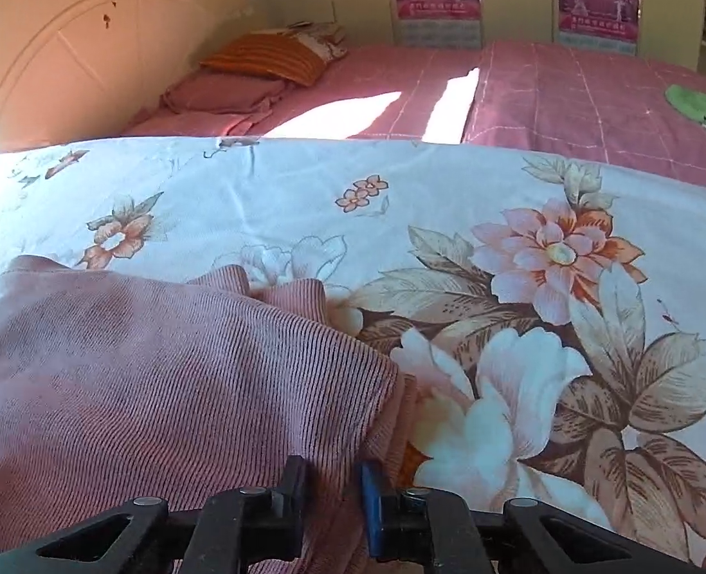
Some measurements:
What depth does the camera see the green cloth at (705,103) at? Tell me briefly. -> Looks like 100 centimeters.
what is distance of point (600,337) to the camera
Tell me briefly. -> About 19 centimeters.
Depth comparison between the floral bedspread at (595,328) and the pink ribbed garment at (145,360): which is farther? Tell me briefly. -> The floral bedspread is further away.
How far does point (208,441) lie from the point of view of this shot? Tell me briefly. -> Depth: 14 centimeters.
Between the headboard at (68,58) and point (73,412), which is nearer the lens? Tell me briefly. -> Should be point (73,412).
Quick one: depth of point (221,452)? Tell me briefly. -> 13 centimeters.
